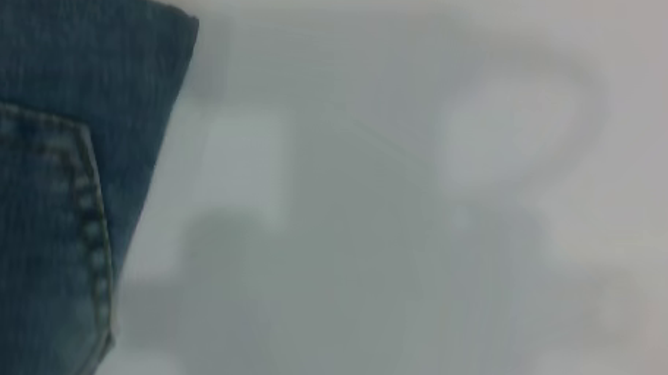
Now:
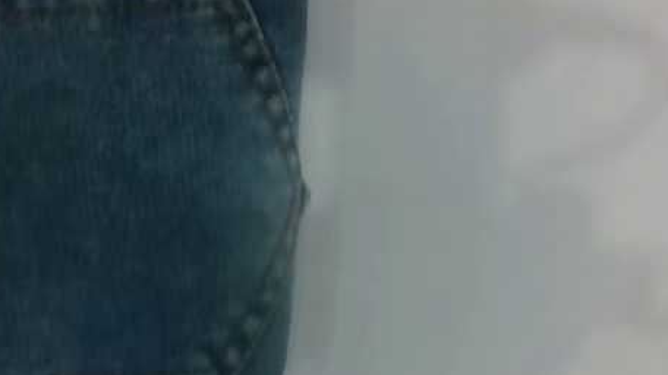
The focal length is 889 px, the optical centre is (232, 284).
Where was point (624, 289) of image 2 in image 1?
[531, 316]
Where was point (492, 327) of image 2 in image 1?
[407, 360]
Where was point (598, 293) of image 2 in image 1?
[506, 322]
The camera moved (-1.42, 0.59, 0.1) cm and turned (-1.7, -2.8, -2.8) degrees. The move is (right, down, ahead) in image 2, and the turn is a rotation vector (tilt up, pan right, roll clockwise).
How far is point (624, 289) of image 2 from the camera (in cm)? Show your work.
In image 1: (531, 316)
Lens distortion: small
Corrected for the turn = (531, 316) rotated by (1.7, 2.8, 2.8) degrees = (579, 306)
Shift in x = 579 - 624 = -45 px
Pixels from centre = 579 - 232 = 347 px
Depth = (focal length × move right - pixels from centre × move ahead) / shift = (889 × (-1.42) - 347 × 0.1) / (-45) = (-1262.38 - 34.7) / (-45) = -1297.08 / (-45) = 28.8 cm
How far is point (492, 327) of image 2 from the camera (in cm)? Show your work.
In image 1: (407, 360)
Lens distortion: small
Corrected for the turn = (407, 360) rotated by (1.7, 2.8, 2.8) degrees = (449, 344)
Shift in x = 449 - 492 = -43 px
Pixels from centre = 449 - 232 = 217 px
Depth = (focal length × move right - pixels from centre × move ahead) / shift = (889 × (-1.42) - 217 × 0.1) / (-43) = (-1262.38 - 21.7) / (-43) = -1284.08 / (-43) = 29.9 cm
